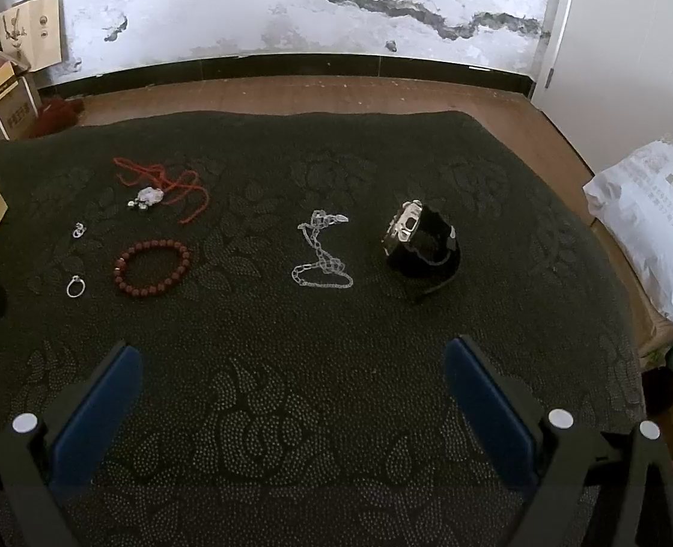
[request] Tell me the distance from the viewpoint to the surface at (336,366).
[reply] Depth: 10.1 inches.
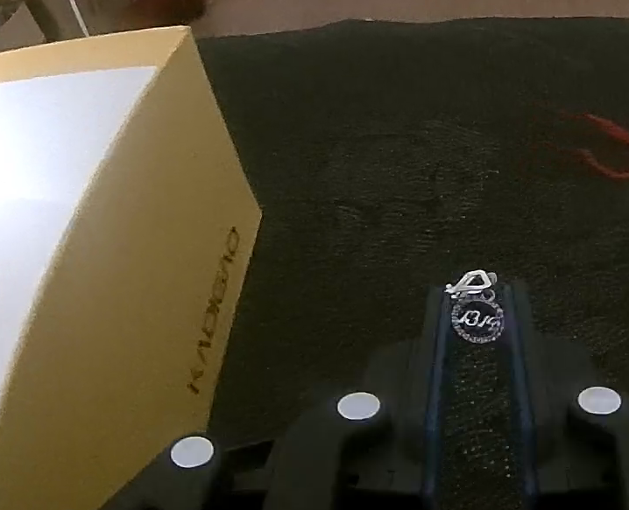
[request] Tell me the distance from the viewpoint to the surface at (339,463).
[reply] Depth: 3.0 inches.
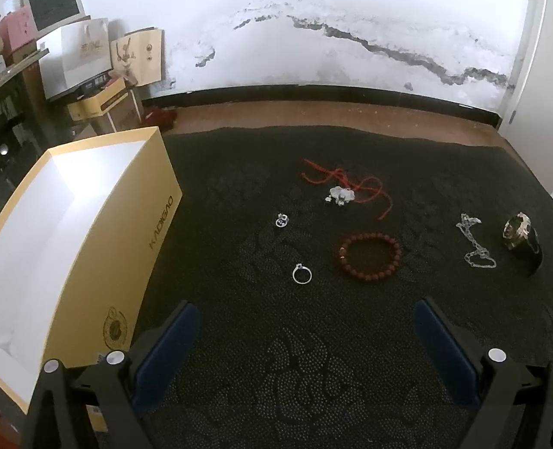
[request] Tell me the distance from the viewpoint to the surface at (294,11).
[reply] Depth: 42.4 inches.
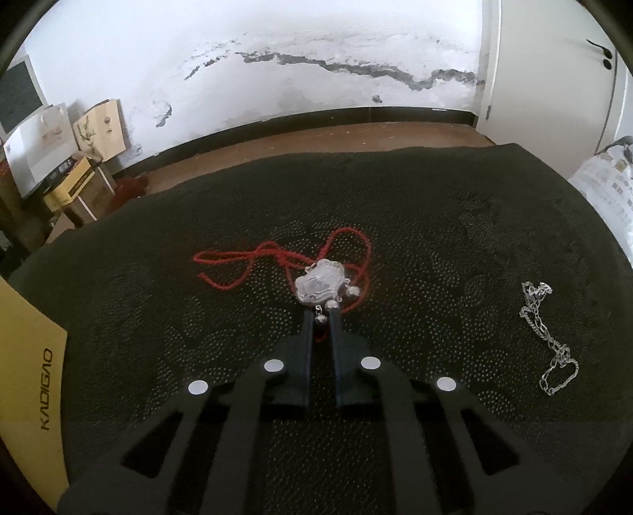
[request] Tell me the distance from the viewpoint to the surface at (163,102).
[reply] Depth: 36.9 inches.
